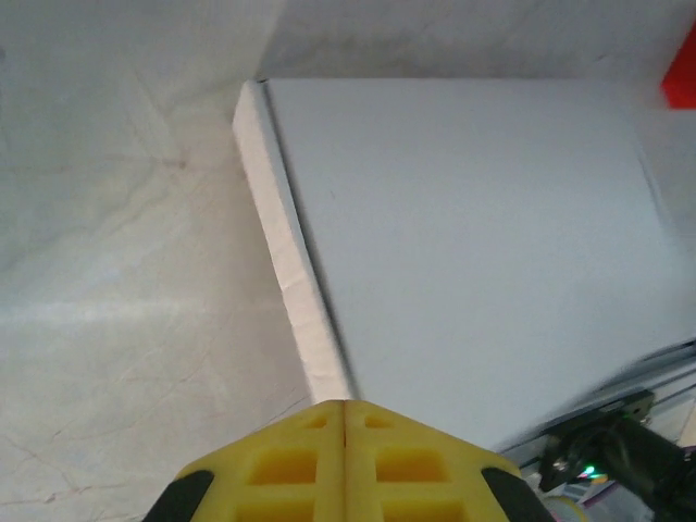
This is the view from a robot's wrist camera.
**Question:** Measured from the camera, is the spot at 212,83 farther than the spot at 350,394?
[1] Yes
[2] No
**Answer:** [1] Yes

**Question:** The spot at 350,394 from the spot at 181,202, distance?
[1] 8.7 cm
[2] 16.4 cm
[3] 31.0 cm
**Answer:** [1] 8.7 cm

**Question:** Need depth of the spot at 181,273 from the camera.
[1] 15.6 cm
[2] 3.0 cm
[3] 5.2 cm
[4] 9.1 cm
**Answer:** [1] 15.6 cm

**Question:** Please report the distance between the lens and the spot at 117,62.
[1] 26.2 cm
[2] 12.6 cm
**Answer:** [2] 12.6 cm

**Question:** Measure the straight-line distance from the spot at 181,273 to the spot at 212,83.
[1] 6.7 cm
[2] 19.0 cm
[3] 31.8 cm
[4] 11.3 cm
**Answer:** [1] 6.7 cm

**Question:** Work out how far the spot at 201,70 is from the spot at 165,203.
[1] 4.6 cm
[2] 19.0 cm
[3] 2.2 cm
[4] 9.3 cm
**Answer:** [1] 4.6 cm

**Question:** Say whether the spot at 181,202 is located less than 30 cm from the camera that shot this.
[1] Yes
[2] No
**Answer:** [1] Yes

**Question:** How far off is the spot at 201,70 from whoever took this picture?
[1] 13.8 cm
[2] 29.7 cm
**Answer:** [1] 13.8 cm

